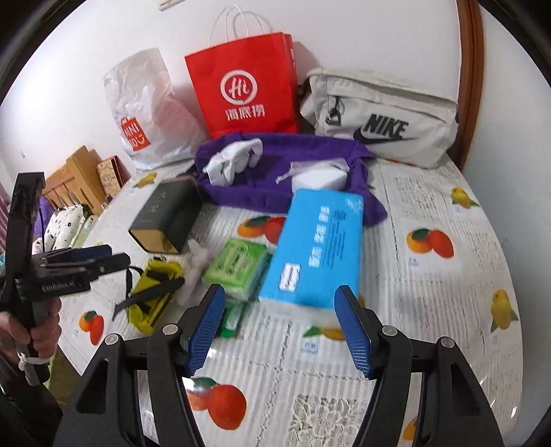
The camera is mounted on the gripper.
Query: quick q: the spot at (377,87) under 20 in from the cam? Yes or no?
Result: Yes
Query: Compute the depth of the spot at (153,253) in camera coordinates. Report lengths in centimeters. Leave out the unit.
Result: 30.7
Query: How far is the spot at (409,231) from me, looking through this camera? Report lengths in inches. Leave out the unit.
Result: 10.5
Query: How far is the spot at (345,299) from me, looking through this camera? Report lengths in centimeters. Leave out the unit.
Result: 10.1
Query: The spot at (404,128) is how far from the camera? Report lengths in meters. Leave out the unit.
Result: 0.329
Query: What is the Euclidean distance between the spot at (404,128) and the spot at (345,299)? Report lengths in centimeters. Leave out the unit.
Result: 39.3
